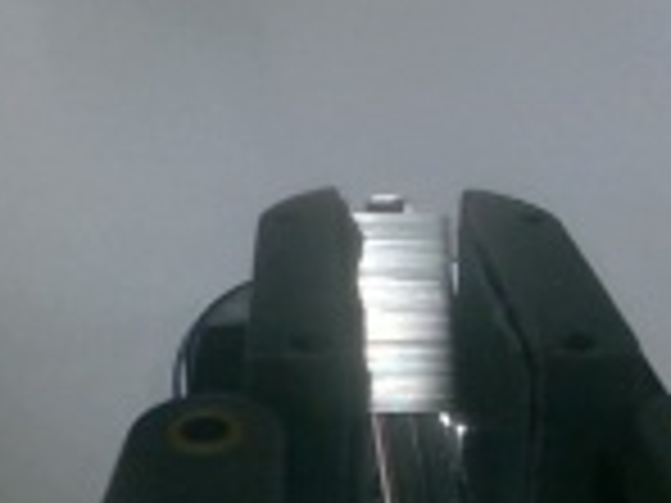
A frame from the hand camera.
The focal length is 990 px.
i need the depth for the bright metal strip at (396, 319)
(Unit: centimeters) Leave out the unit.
9.5
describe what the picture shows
A blurry wrist-cam view of a dark gripper with a shiny, ridged silver object between its fingers and a plain grey surface behind.
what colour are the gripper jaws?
Dark grey, nearly black
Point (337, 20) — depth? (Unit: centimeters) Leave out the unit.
19.9
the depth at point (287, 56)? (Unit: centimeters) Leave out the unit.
19.5
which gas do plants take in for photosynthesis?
Carbon dioxide
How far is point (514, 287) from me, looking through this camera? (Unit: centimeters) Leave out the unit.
8.3
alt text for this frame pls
Two dark gripper jaws on either side of a shiny ridged metal piece, against a plain pale background.
